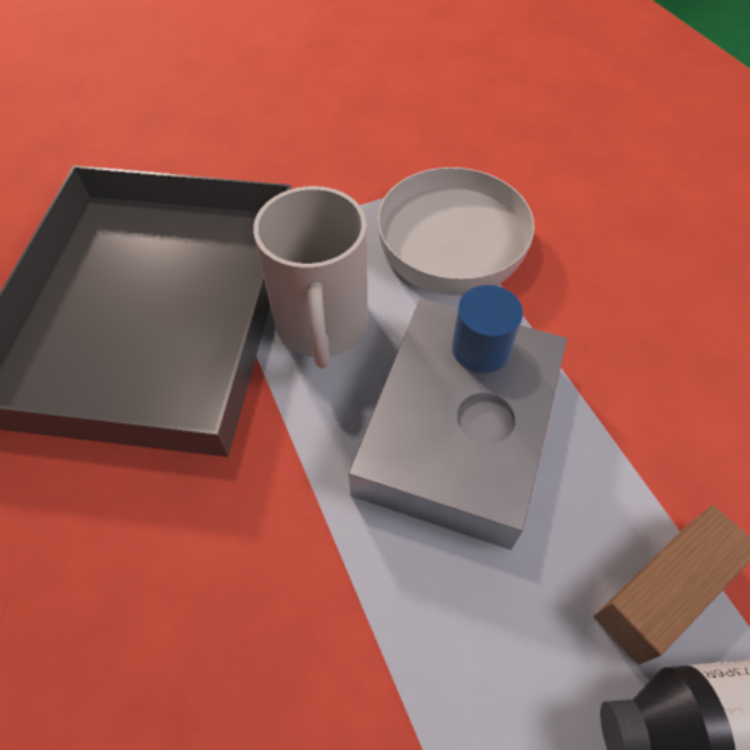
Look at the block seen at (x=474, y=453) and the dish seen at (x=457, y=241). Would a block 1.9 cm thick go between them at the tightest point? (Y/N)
Y
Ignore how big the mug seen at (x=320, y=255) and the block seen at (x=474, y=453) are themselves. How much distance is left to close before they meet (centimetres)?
3.7 cm
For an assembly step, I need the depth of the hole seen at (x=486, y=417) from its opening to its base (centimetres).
0.7 cm
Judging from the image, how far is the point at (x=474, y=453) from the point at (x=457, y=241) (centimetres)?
21.4 cm
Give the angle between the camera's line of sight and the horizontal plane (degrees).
58 deg
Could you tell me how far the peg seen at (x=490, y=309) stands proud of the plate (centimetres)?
4.3 cm
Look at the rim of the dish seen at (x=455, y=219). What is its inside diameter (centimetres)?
12.7 cm
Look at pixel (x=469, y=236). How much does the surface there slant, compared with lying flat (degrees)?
0 deg
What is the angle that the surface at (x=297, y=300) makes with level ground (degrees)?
90 deg
